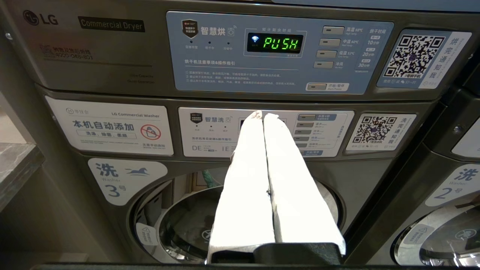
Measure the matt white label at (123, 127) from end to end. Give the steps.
Real span ≈ 18.7 cm
Endpoints: (58, 122), (169, 131)
Span in the image = √((169 - 58)² + (131 - 122)²) = 111 px
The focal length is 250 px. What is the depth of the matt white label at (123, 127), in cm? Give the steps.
Distance = focal length · real span / span in the image = 250 · 18.7 / 111 = 42.1 cm
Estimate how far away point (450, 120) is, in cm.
47.7
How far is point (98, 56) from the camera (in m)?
0.324
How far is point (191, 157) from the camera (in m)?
0.444
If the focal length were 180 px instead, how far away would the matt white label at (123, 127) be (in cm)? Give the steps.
Distance = focal length · real span / span in the image = 180 · 18.7 / 111 = 30.3 cm
